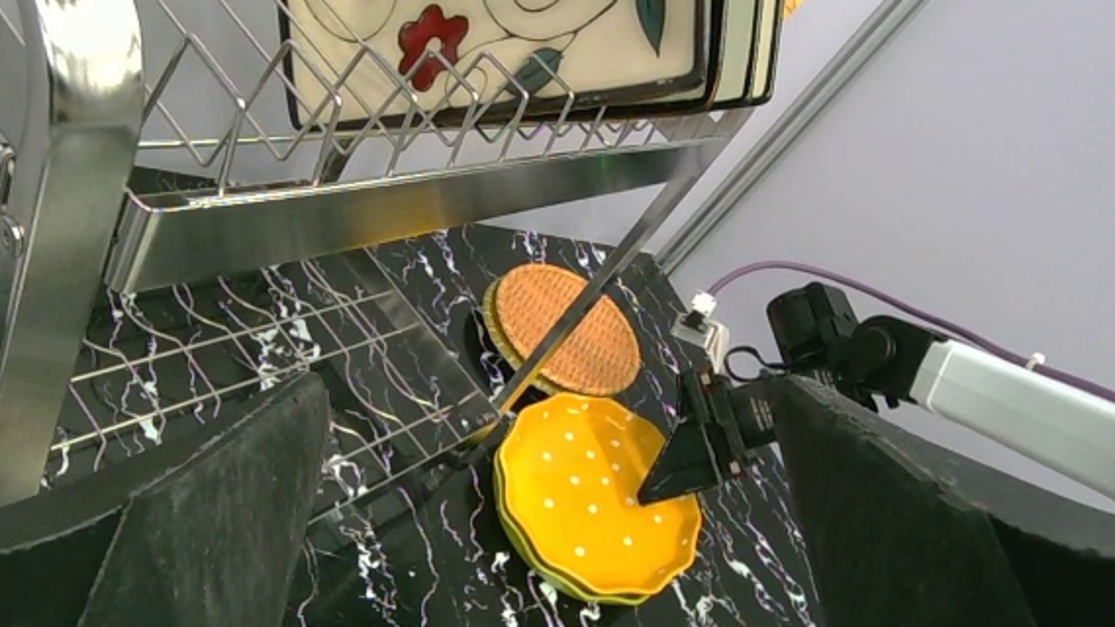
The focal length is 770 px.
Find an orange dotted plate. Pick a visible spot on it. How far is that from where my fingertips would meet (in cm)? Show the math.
Where the fingertips would meet: pixel (557, 400), depth ≈ 14.9 cm
Orange dotted plate: pixel (575, 455), depth ≈ 70.9 cm
Forward = object depth - fingertip depth = 70.9 - 14.9 = 56.0 cm
Right of the fingertips ≈ 0.9 cm
Down from the fingertips ≈ 12.4 cm
Distance = √(forward² + right² + down²) = √(56.0² + 0.9² + 12.4²) = 57.4 cm
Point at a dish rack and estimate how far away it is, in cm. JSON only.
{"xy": [108, 10], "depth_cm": 15.4}
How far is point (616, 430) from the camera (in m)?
0.750
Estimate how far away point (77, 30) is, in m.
0.148
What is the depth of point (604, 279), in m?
0.535
